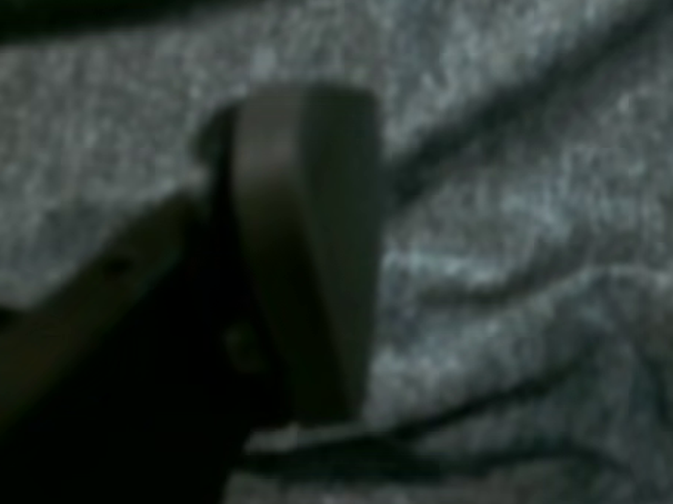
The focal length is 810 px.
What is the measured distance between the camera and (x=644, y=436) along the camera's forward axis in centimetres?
15.4

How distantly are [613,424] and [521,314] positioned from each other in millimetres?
29

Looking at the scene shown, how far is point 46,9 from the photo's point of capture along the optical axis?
0.634 ft

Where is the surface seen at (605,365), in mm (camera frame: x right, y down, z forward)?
(54, 23, 157)

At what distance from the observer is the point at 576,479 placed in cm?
15.8

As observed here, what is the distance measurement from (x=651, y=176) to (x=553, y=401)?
0.051 meters

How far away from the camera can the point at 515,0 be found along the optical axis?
0.553ft

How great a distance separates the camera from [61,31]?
193 mm

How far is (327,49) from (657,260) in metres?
0.081

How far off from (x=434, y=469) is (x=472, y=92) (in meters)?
0.078

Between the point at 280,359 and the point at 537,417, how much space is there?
84 mm

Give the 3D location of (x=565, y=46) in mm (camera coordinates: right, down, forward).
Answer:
(48, -43, 163)

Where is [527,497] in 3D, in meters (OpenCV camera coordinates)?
(0.038, 0.049, 0.160)

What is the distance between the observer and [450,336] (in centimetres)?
16.3

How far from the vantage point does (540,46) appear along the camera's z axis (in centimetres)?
16.4

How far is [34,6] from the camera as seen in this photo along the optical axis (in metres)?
0.194

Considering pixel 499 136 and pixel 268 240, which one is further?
pixel 499 136

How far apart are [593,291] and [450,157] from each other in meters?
0.042

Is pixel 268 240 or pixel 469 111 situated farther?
pixel 469 111

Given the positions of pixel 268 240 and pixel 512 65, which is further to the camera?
pixel 512 65

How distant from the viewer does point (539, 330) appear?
6.23 inches
